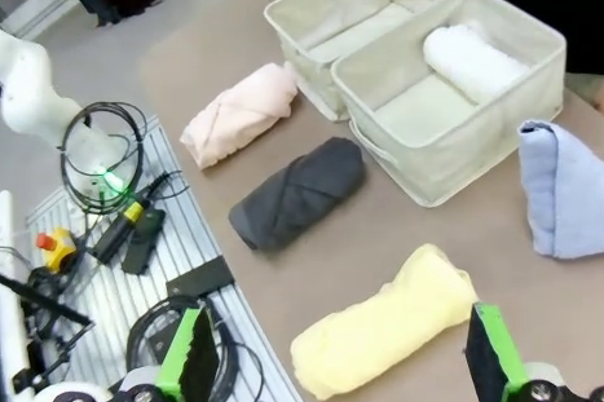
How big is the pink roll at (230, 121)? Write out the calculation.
Physical size ≈ 21.3 cm
Endpoints: (189, 151), (292, 77)
Size in the image = √((292 − 189)² + (151 − 77)²) = 127 px
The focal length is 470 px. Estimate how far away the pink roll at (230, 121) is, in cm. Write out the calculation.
Depth = focal length × physical size / size in the image = 470 × 21.3 / 127 = 78.8 cm
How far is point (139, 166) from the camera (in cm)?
103.1
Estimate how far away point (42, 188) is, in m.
2.375
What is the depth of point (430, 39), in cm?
73.2
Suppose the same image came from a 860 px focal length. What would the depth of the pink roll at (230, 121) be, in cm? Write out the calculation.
Depth = focal length × physical size / size in the image = 860 × 21.3 / 127 = 144.2 cm
